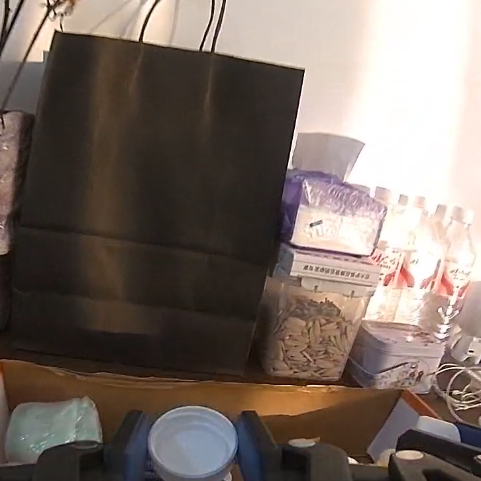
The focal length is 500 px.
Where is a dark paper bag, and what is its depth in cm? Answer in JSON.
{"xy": [148, 222], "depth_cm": 47.8}
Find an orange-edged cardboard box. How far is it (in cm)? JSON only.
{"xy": [346, 417], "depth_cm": 38.2}
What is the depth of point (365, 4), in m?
0.519
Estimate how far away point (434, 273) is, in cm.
59.9
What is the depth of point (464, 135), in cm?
58.8
